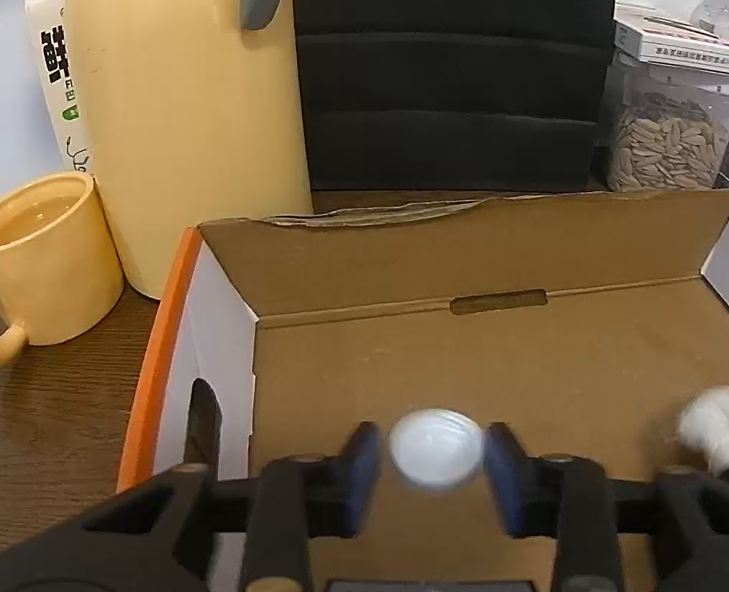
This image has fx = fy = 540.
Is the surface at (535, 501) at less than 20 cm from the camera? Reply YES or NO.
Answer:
YES
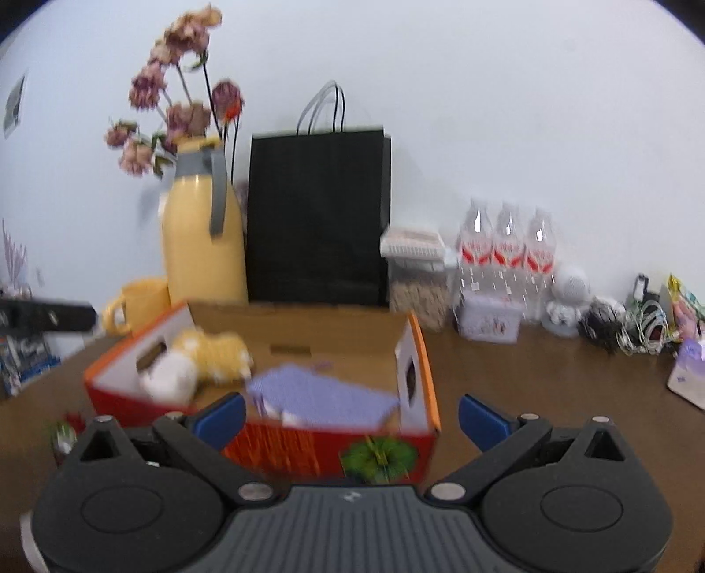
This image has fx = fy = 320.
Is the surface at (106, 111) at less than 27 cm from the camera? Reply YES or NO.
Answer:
NO
